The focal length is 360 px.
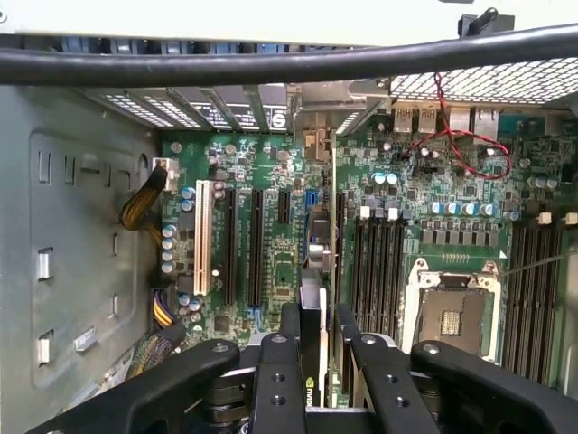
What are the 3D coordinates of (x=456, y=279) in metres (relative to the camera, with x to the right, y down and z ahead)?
(0.132, 0.046, 0.278)

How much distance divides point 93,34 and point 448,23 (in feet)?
0.40

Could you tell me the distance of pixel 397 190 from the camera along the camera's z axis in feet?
0.90

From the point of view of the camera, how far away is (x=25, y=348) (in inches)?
5.80

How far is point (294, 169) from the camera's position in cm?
27.5

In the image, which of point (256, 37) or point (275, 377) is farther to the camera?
point (256, 37)

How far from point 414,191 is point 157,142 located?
0.20 meters

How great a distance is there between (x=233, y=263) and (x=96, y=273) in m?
0.10

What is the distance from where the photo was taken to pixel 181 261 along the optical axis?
10.94 inches

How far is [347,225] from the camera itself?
277mm

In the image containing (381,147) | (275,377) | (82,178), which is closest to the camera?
(275,377)

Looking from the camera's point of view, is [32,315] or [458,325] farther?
[458,325]

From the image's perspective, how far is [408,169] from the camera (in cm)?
27.4

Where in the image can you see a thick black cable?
(272, 61)

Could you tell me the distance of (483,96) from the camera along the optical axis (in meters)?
0.22

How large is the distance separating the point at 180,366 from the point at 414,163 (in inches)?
9.25

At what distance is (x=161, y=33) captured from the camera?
0.12 metres

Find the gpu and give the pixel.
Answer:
(313, 357)

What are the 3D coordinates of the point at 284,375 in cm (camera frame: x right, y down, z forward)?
(-0.1, 3.9, 8.9)
